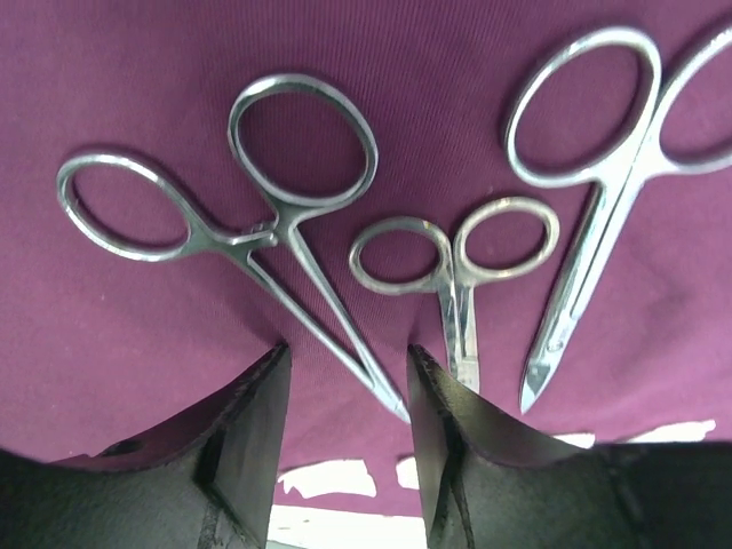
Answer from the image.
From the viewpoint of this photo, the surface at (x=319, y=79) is 77 mm away.
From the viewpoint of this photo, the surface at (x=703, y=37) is 75 mm away.
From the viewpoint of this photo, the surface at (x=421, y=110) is 83 mm away.
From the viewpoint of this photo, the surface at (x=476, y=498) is 59 mm away.
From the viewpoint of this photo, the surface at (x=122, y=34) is 71 mm away.
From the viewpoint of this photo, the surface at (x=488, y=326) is 141 mm away.
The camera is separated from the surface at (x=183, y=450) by 70 mm.
